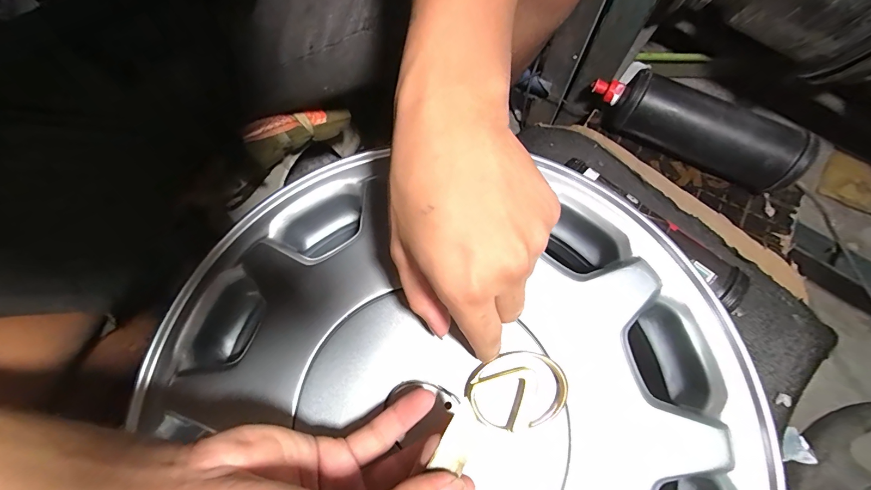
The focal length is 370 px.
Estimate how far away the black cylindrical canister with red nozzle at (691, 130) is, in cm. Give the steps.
Edge pixels: (591, 86), (808, 170)
Physical size ≈ 31.2 cm
Size in the image = √((808 − 591)² + (170 − 86)²) = 233 px
Distance = focal length × physical size / size in the image = 370 × 31.2 / 233 = 49.5 cm
